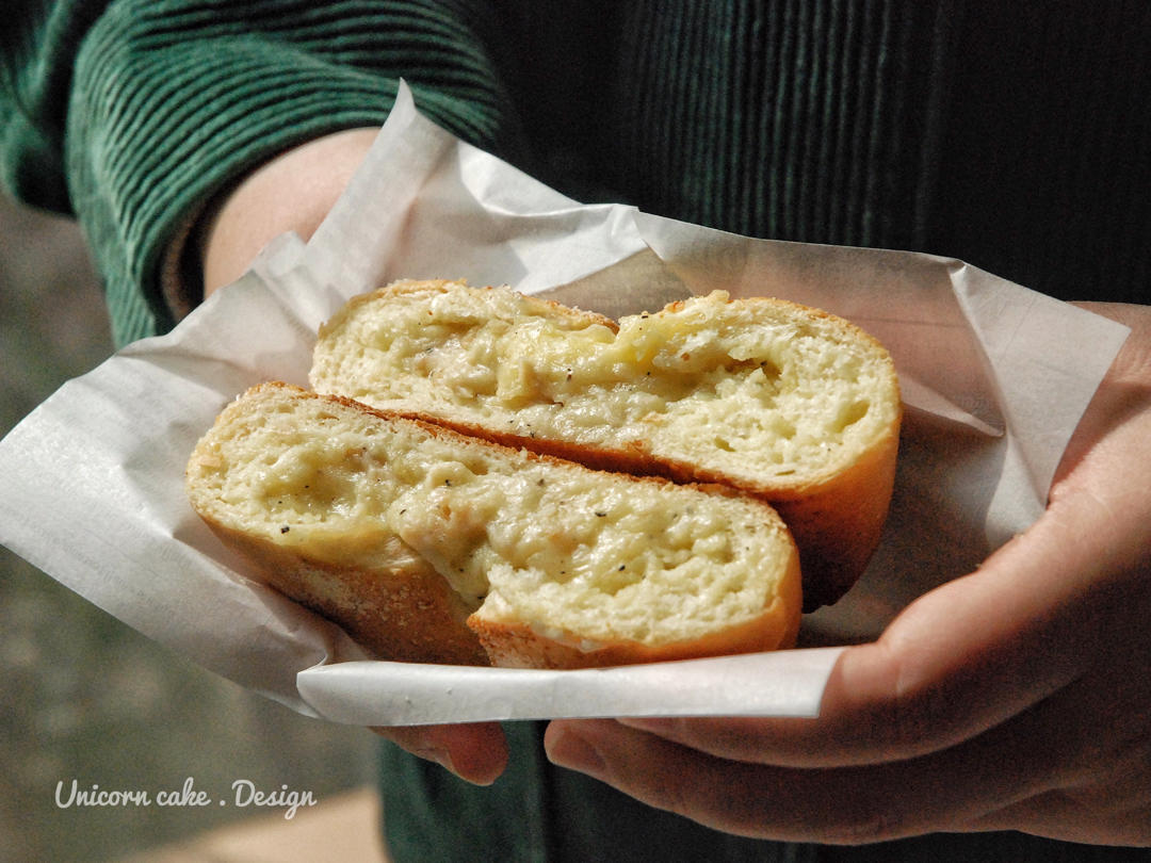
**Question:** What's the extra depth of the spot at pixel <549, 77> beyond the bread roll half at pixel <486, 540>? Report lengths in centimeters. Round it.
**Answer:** 9cm.

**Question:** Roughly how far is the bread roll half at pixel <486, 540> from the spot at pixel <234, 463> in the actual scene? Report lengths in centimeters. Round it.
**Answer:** 5cm.

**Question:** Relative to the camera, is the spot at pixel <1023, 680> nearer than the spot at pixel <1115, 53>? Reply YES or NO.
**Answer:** YES.

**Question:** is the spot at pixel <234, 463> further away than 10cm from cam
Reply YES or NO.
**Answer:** YES.

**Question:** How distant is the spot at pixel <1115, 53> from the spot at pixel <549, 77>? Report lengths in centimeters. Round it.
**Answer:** 13cm.

